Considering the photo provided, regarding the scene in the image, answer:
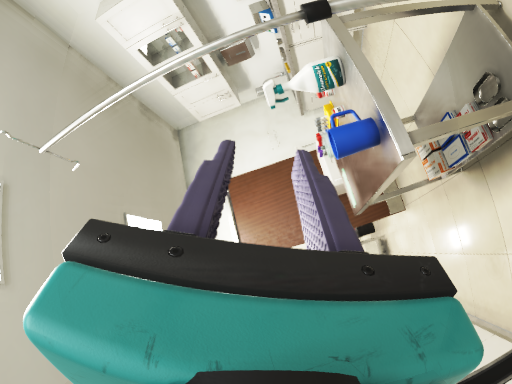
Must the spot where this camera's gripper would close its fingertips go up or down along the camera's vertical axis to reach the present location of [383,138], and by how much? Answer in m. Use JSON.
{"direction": "up", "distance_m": 0.115}

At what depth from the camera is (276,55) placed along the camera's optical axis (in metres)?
2.891

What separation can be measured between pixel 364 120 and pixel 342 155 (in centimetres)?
11.9

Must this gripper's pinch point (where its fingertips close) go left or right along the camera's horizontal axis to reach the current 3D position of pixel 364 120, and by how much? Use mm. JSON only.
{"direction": "right", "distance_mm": 293}

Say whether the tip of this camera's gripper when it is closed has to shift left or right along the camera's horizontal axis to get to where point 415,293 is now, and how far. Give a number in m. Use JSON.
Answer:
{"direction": "right", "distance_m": 0.042}

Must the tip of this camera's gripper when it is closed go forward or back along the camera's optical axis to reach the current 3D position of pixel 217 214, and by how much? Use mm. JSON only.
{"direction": "back", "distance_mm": 84}

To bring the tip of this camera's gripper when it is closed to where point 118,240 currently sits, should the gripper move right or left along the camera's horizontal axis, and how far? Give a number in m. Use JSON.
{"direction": "left", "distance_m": 0.048}

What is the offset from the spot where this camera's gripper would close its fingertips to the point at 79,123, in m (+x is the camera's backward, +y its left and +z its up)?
(-0.254, 0.383, 0.120)

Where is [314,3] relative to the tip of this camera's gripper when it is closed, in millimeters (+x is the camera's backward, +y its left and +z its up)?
(-144, -90, 286)

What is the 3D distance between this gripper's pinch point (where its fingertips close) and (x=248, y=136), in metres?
3.450

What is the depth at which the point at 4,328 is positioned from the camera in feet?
2.586

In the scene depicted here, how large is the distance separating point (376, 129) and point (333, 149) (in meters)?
0.147

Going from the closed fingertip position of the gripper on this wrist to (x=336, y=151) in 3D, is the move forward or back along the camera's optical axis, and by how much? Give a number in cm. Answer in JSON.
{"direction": "forward", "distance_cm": 53.6}

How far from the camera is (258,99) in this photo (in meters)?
3.663

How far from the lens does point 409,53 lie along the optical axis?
5.080ft

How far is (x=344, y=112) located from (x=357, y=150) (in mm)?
119

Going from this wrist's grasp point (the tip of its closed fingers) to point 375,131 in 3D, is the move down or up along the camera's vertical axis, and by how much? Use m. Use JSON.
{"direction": "up", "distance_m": 0.137}

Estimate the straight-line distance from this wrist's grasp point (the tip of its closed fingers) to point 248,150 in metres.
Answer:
3.368

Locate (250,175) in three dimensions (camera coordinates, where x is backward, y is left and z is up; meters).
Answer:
(-3.392, 0.071, 0.213)

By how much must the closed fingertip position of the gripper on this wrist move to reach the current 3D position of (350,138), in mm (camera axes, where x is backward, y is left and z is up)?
(-451, -244, 116)
